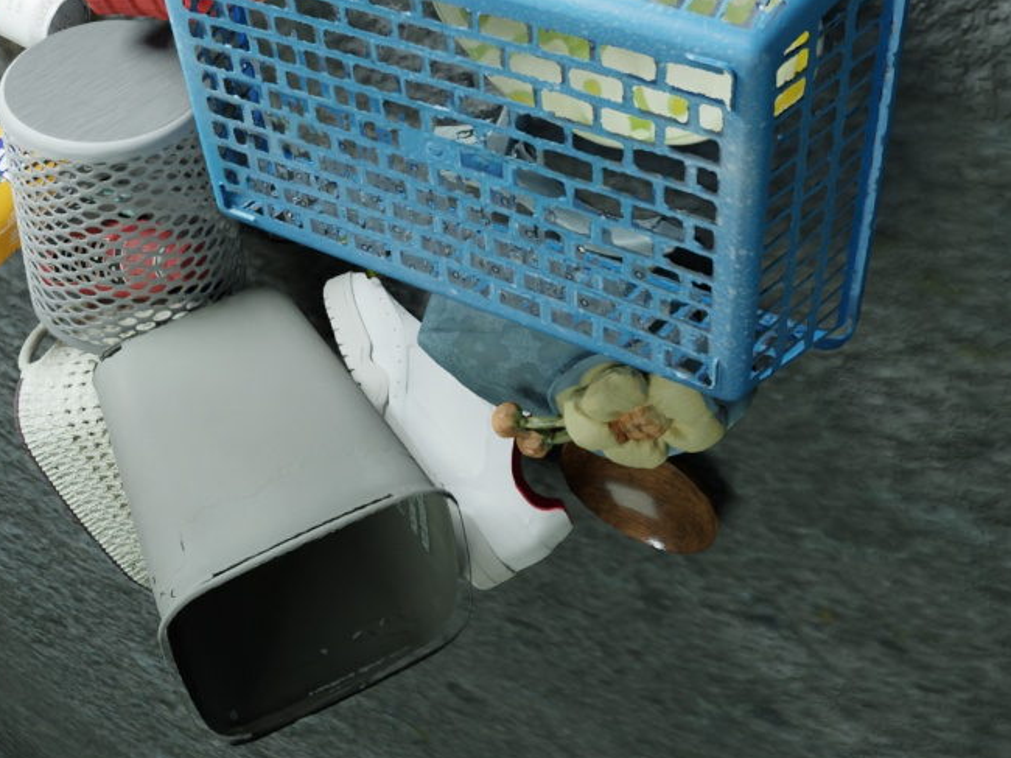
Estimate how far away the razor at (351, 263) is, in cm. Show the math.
Edge pixels: (268, 233), (384, 276)
Real span across the line of sight ≈ 8.7 cm
Span in the image = sqrt((384 - 268)^2 + (276 - 233)^2) = 124 px
Focal length ≈ 1430 px
Distance from the camera = focal length * real span / span in the image = 1430 * 8.7 / 124 = 100.3 cm
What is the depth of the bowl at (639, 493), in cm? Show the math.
Edge pixels: (560, 462), (718, 527)
Real span across the line of sight ≈ 11.4 cm
Span in the image = sqrt((718 - 560)^2 + (527 - 462)^2) = 171 px
Distance from the camera = focal length * real span / span in the image = 1430 * 11.4 / 171 = 95.3 cm
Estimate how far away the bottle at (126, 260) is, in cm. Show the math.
Edge pixels: (40, 256), (209, 256)
Real span across the line of sight ≈ 13.5 cm
Span in the image = 209 - 40 = 169 px
Distance from the camera = focal length * real span / span in the image = 1430 * 13.5 / 169 = 114.2 cm
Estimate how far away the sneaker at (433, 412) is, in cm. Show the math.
Edge pixels: (357, 272), (530, 565)
Real span across the line of sight ≈ 23.5 cm
Span in the image = sqrt((530 - 357)^2 + (565 - 272)^2) = 340 px
Distance from the camera = focal length * real span / span in the image = 1430 * 23.5 / 340 = 98.8 cm
